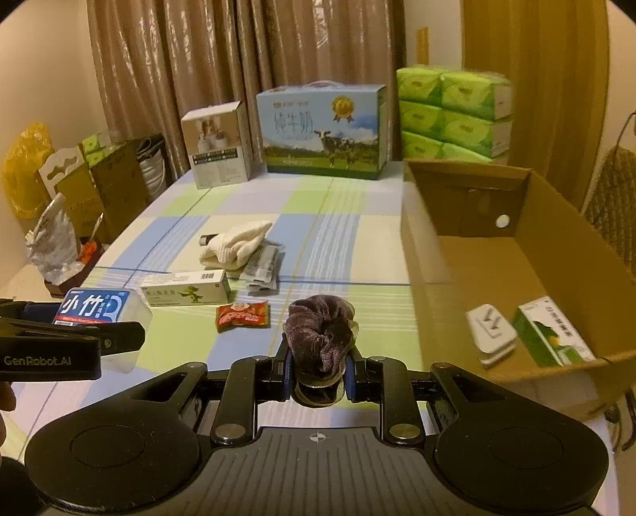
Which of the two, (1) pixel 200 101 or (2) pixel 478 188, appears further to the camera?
(1) pixel 200 101

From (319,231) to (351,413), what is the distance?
1.031ft

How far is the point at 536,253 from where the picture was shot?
0.367 m

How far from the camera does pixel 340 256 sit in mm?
441

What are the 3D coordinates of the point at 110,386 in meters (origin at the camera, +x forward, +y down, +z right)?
(0.281, 0.138, -0.254)

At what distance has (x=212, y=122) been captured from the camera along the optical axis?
1.875 ft

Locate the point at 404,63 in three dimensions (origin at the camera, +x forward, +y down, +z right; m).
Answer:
(1.147, -1.039, 0.426)

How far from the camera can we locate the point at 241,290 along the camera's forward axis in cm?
40.4

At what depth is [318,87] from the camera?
56.1 centimetres

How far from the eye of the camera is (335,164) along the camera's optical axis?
635 millimetres

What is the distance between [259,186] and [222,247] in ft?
0.991

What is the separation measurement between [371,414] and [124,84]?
2121 mm

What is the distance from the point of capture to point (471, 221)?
42.8 centimetres

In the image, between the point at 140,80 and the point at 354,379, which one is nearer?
the point at 354,379

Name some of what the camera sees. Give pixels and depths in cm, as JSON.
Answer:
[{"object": "milk carton case", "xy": [324, 127], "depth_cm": 58.6}, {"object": "dark purple scrunchie", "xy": [322, 330], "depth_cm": 13.2}, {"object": "red snack packet", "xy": [243, 314], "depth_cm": 34.9}, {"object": "white product box", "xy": [219, 145], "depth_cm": 61.1}, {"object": "open cardboard box", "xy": [517, 278], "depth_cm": 36.8}, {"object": "green carton", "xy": [549, 334], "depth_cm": 25.3}]

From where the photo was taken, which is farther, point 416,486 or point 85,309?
point 85,309

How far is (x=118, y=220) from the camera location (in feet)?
3.648

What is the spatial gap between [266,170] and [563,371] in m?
0.730
